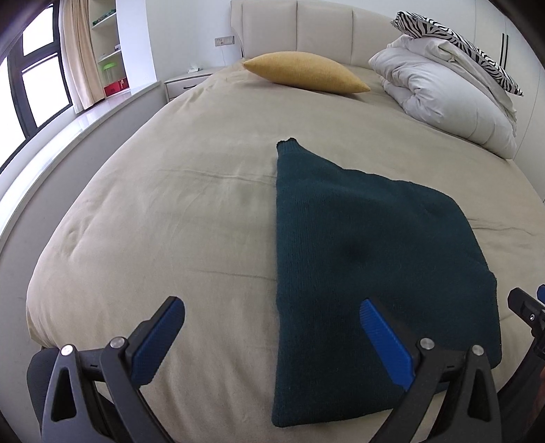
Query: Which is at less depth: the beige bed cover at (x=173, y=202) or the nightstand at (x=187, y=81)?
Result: The beige bed cover
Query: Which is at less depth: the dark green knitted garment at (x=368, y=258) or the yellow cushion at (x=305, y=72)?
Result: The dark green knitted garment
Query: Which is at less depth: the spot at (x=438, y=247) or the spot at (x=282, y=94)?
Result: The spot at (x=438, y=247)
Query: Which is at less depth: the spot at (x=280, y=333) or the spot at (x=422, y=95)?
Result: The spot at (x=280, y=333)
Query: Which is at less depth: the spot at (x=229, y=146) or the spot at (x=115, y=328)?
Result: The spot at (x=115, y=328)
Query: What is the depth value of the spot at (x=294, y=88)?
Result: 61.8 cm
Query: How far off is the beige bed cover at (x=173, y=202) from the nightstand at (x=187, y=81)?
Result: 170.7 cm
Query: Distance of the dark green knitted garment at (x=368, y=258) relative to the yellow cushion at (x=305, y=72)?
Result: 65.7 cm
